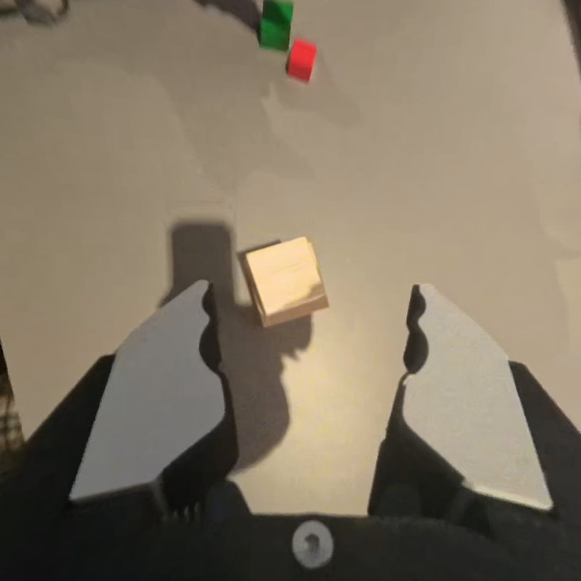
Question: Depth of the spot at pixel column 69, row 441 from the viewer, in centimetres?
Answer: 6.8 centimetres.

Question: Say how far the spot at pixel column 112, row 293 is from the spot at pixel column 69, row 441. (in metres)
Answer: 0.244 metres.

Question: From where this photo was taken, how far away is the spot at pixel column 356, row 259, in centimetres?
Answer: 30.9 centimetres.

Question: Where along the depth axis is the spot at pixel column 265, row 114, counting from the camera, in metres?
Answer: 0.317 metres.

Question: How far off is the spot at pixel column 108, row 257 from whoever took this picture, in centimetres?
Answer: 29.3 centimetres.

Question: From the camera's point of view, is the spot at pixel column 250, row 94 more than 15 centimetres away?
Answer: Yes.

